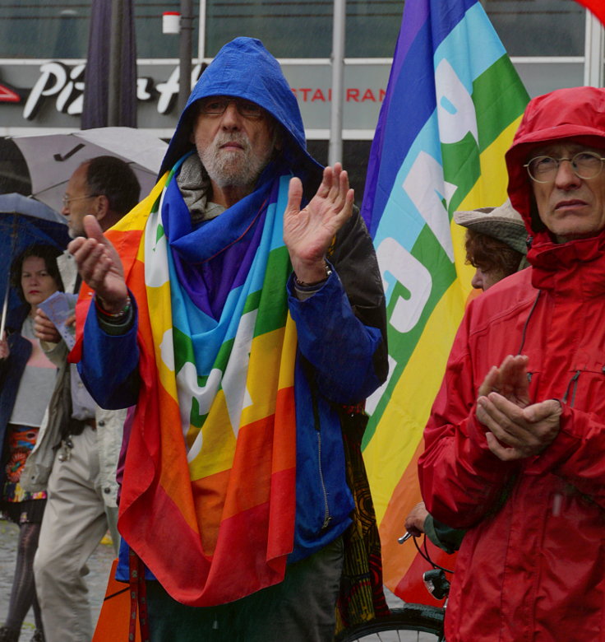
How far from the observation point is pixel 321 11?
15141 millimetres

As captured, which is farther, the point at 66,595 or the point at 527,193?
the point at 66,595

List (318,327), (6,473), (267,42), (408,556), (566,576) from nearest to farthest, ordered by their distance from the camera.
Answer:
(566,576) < (318,327) < (408,556) < (6,473) < (267,42)

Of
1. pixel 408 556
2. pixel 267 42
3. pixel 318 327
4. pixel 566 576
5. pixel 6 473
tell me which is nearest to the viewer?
pixel 566 576

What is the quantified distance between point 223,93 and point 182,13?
731 cm

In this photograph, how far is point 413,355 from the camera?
16.8ft

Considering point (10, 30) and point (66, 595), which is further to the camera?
point (10, 30)

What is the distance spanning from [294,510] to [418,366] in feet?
6.51

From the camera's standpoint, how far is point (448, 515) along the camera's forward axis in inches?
110

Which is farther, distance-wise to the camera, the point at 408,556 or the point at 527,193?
the point at 408,556

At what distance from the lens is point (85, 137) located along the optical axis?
604 centimetres

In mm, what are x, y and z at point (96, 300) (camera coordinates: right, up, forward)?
(-516, 50, 3219)

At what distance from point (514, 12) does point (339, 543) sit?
12.3 m

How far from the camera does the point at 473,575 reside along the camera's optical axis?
2.74 meters

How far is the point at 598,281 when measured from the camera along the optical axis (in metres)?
2.72

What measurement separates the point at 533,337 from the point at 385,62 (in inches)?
485

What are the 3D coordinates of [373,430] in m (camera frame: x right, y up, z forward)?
(0.28, -0.43, 5.09)

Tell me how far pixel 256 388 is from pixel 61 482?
2.29m

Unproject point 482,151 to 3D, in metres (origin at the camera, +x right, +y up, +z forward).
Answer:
(0.76, 0.72, 5.43)

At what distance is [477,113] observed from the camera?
5.48 metres

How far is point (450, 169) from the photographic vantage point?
5.37 m

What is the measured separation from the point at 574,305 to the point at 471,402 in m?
0.33

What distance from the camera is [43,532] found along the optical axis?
5289mm
